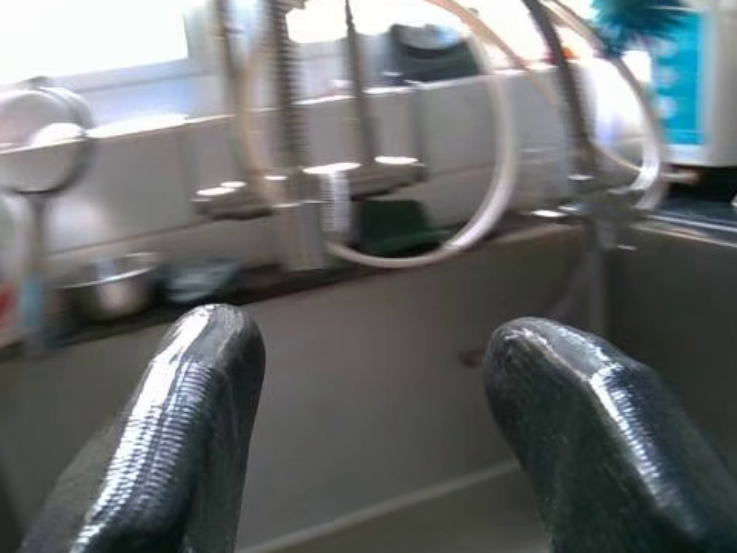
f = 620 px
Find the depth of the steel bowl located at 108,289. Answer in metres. 0.457
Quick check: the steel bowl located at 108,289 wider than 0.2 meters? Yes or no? No.
